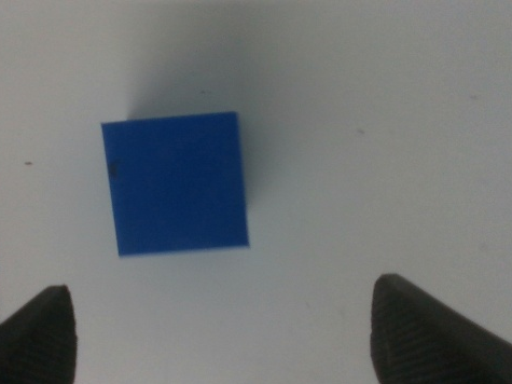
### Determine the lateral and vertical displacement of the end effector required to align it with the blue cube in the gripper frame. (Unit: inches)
0.7 in left and 0.3 in up

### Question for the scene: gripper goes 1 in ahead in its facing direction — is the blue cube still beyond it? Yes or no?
yes

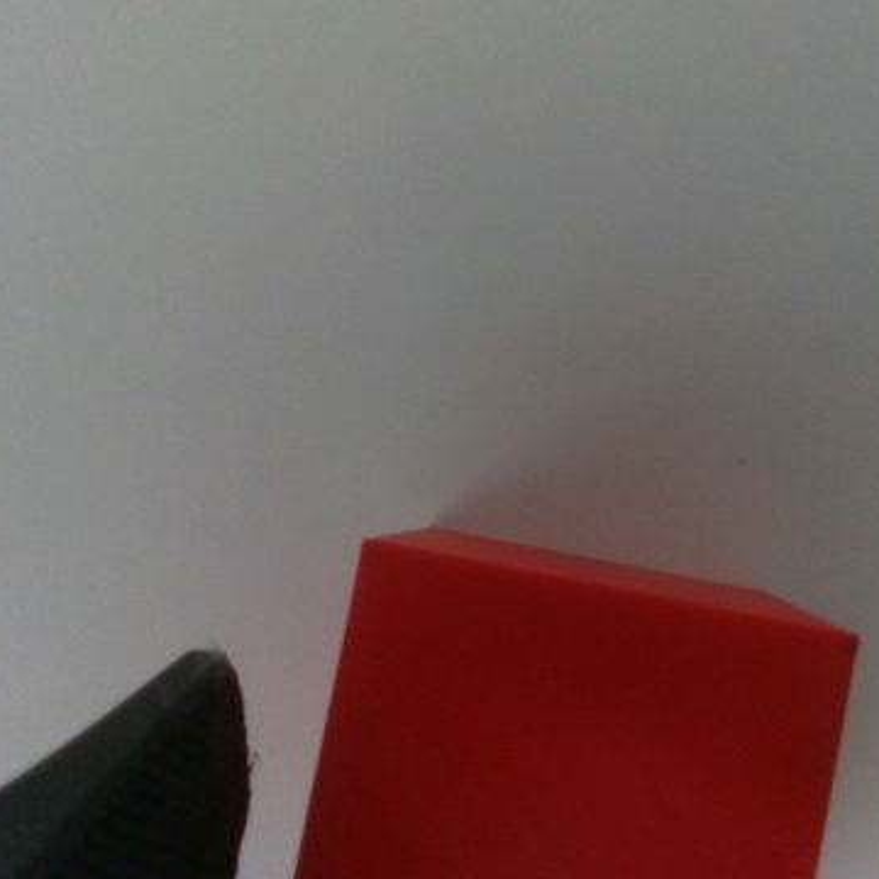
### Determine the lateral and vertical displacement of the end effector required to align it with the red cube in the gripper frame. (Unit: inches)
0.0 in right and 0.4 in up

